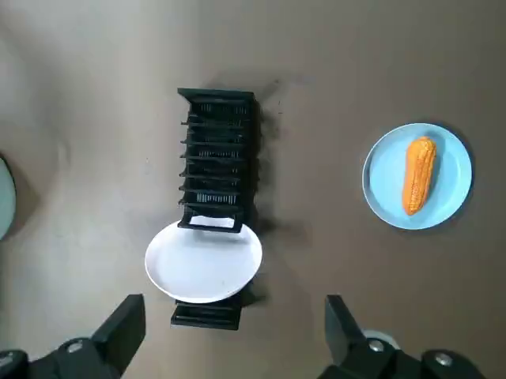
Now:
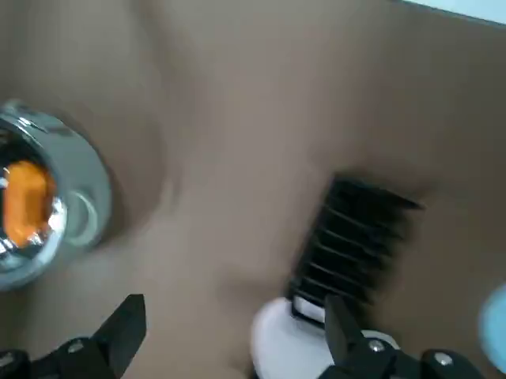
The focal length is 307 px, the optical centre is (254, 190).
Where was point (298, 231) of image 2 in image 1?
[180, 156]
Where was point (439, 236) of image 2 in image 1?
[302, 122]
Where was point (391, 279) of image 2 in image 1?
[274, 174]
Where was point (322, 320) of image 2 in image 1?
[214, 224]
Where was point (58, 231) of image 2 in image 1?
out of view
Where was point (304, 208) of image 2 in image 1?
[179, 134]
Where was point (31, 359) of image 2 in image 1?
on the gripper
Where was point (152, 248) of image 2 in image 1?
[65, 211]
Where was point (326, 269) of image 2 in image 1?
[202, 177]
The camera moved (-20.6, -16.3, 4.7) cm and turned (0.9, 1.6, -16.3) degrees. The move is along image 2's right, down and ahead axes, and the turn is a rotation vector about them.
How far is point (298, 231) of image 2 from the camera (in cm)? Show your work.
In image 1: (180, 156)
Lens distortion: small
Without the rotation = (180, 156) rotated by (-0.9, -1.6, 16.3) degrees = (183, 140)
Disparity in x = 183 - 298 = -115 px
Pixels from centre = 183 - 254 = -71 px
Depth = (focal length × move right - pixels from centre × move ahead) / disparity = (307 × (-20.6) - (-71) × 4.7) / (-115) = (-6324.2 - (-333.7)) / (-115) = -5990.5 / (-115) = 52.1 cm
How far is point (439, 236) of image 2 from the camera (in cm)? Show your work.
In image 1: (302, 122)
Lens distortion: small
Without the rotation = (302, 122) rotated by (-0.9, -1.6, 16.3) degrees = (310, 142)
Disparity in x = 310 - 439 = -129 px
Pixels from centre = 310 - 254 = 56 px
Depth = (focal length × move right - pixels from centre × move ahead) / disparity = (307 × (-20.6) - 56 × 4.7) / (-129) = (-6324.2 - 263.2) / (-129) = -6587.4 / (-129) = 51.1 cm
